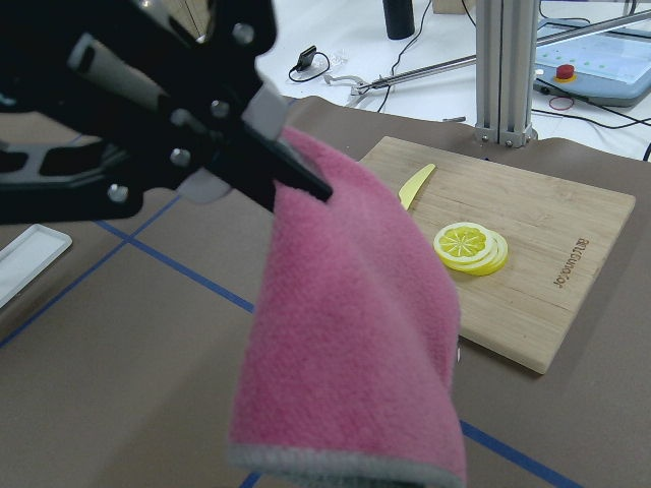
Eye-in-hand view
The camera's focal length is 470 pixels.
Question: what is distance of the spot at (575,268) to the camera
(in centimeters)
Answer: The camera is 45.8 cm from the spot at (575,268).

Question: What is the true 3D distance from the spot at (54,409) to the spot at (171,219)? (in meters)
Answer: It's about 0.295 m.

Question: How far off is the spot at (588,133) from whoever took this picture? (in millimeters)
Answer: Maybe 767 mm.

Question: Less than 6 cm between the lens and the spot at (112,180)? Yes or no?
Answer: no

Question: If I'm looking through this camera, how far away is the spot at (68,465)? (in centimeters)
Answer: Around 45.6 cm.

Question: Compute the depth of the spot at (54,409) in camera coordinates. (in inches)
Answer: It's 19.9 in away.

